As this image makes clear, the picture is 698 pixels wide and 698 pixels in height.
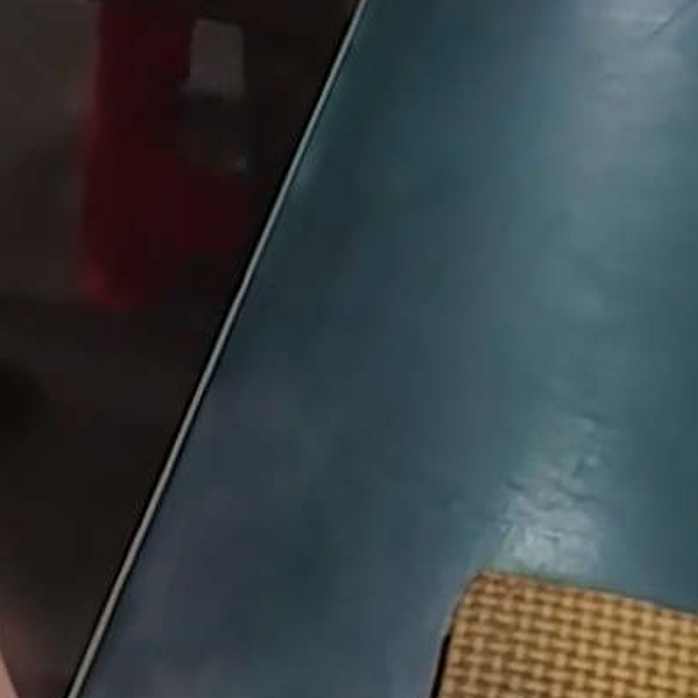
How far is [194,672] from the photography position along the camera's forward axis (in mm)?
276

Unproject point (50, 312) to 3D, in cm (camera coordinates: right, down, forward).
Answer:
(-26.2, -3.2, 115.5)

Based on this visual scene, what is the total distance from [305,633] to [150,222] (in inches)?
43.58

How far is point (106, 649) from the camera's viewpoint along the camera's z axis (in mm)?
282

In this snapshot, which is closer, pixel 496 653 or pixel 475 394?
pixel 496 653

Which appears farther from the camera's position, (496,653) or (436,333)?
(436,333)

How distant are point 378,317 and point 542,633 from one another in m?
0.10

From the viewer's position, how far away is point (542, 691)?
0.887 ft

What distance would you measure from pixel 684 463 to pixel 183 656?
13.3 centimetres

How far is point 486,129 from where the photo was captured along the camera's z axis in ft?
1.30

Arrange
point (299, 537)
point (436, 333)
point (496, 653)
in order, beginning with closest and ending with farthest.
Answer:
point (496, 653)
point (299, 537)
point (436, 333)

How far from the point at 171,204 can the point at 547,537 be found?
106.2 centimetres

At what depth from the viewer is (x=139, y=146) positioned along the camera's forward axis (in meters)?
1.29

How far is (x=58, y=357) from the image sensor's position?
117.7cm

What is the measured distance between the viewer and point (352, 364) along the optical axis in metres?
0.34

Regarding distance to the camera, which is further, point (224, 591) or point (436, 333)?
point (436, 333)

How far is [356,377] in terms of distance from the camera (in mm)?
337

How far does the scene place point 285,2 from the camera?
520mm

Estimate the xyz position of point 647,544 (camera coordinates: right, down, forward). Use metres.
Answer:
(0.069, 0.046, 0.314)

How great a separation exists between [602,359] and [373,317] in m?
0.06

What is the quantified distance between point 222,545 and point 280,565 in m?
0.01

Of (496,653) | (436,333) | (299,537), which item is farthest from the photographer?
(436,333)

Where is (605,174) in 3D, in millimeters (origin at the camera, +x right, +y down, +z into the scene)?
(72, -48, 397)
